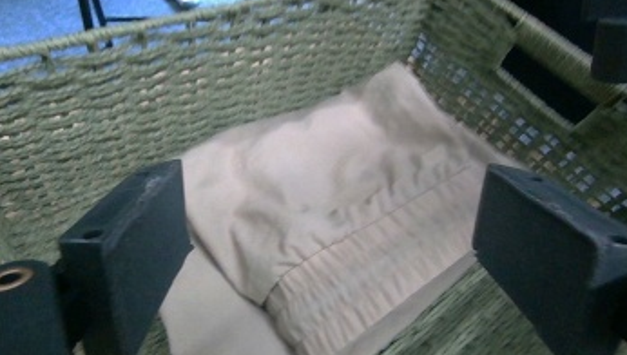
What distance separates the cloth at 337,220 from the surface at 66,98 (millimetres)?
168
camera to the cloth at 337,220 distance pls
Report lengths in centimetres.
24.4
